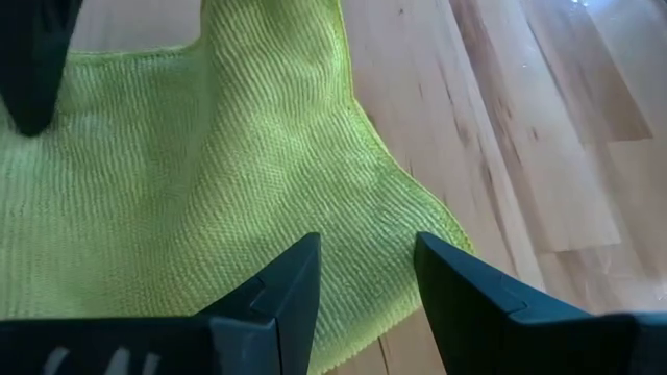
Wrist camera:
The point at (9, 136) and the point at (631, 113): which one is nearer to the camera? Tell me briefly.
The point at (9, 136).
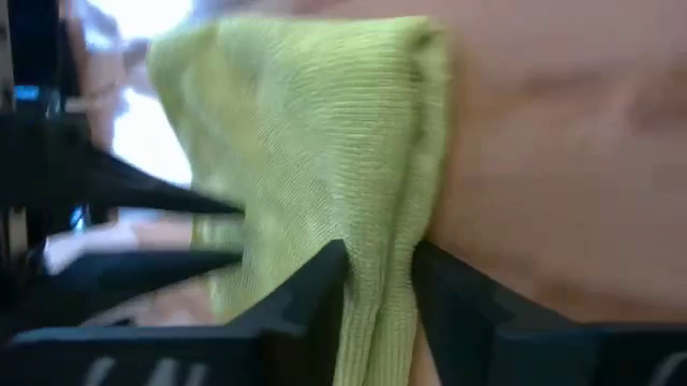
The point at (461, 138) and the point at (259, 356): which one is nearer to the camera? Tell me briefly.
The point at (259, 356).
